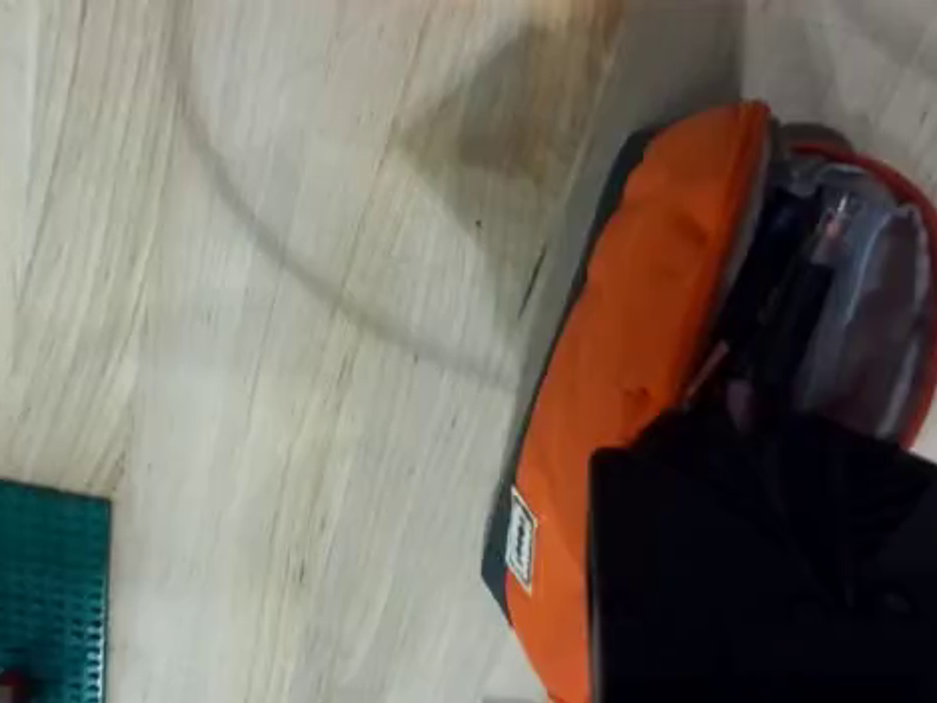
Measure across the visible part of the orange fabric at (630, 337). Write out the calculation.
Real size ~ 20.6 cm
Edge pixels: (529, 655), (703, 113)
Apparent size = sqrt((703 - 529)**2 + (655 - 113)**2) = 569 px
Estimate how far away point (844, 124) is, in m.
0.26
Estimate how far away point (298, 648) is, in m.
0.35
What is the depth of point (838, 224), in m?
0.22
